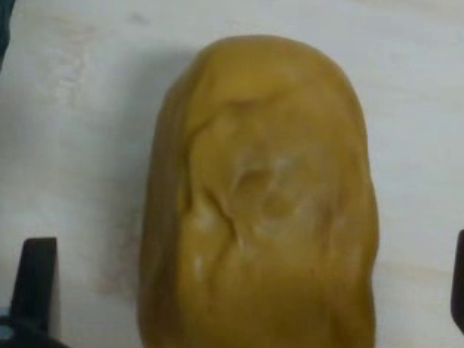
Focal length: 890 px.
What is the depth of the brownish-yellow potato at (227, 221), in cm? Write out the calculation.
Real size ≈ 5.3 cm
Opposite edges: (143, 221), (378, 221)
Apparent size = 378 - 143 = 235 px
Depth = focal length × real size / apparent size = 890 × 5.3 / 235 = 20.1 cm
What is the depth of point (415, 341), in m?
0.23
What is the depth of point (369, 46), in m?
0.25
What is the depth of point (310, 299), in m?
0.18
